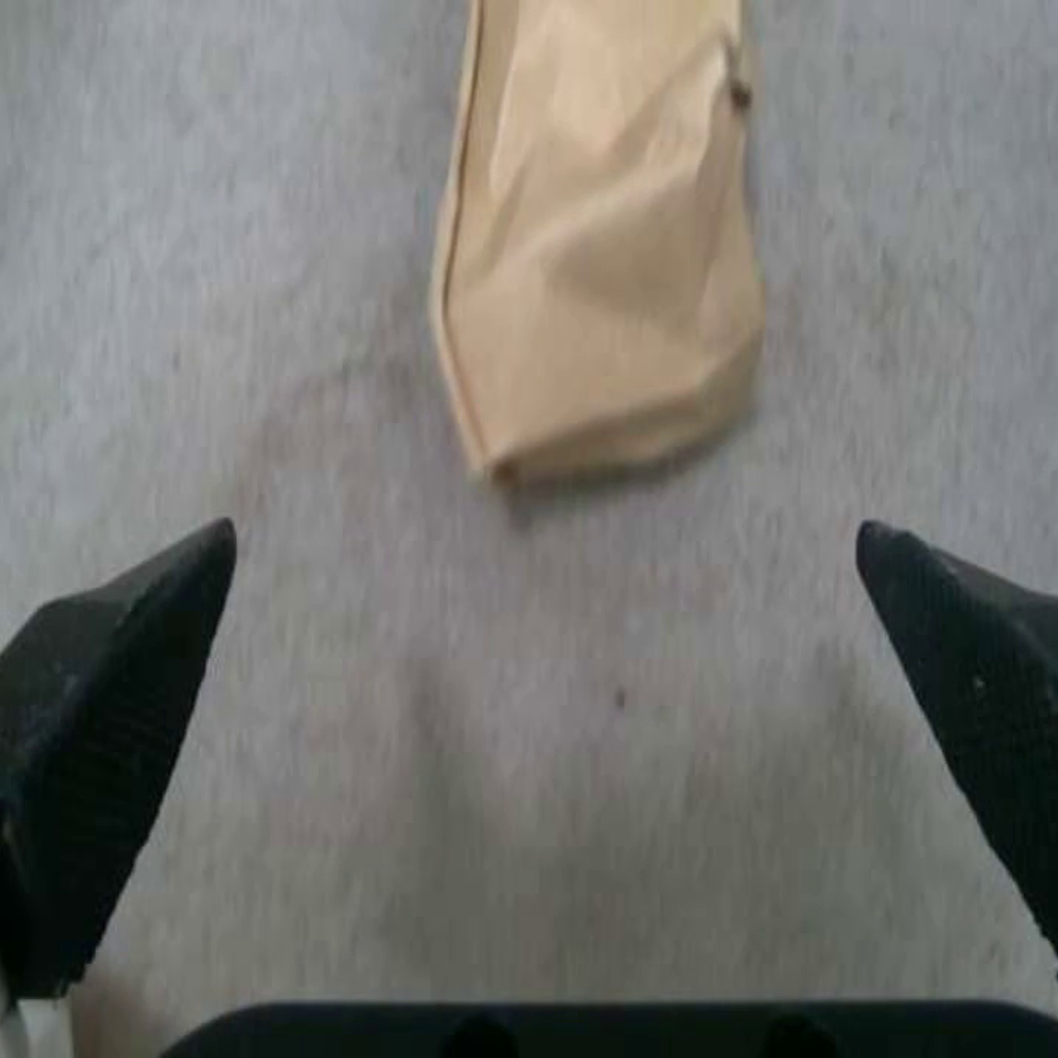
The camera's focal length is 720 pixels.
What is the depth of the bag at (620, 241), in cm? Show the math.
True size ≈ 7.4 cm
Endpoints: (437, 241), (754, 241)
Apparent size = 754 - 437 = 317 px
Distance from the camera = focal length · true size / apparent size = 720 · 7.4 / 317 = 16.8 cm
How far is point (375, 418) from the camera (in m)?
0.19
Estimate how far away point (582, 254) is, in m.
0.16
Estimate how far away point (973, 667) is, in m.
0.09
